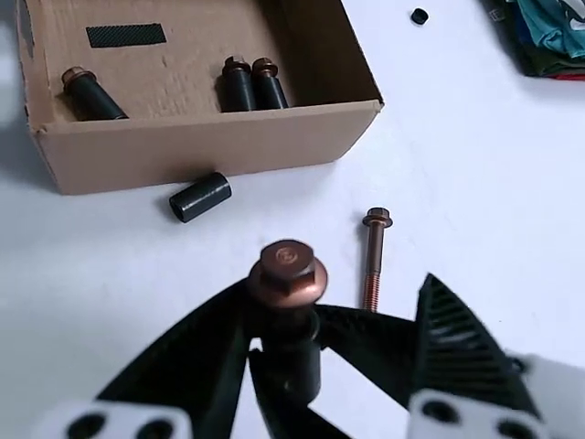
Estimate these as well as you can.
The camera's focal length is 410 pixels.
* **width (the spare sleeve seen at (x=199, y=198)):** 1.8 centimeters.
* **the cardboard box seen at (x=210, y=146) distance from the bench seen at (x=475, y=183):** 22.4 centimeters.
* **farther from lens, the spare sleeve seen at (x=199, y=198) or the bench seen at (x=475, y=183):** The bench.
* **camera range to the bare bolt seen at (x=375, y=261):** 27.1 centimeters.
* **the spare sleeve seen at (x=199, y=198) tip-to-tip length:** 3.6 centimeters.
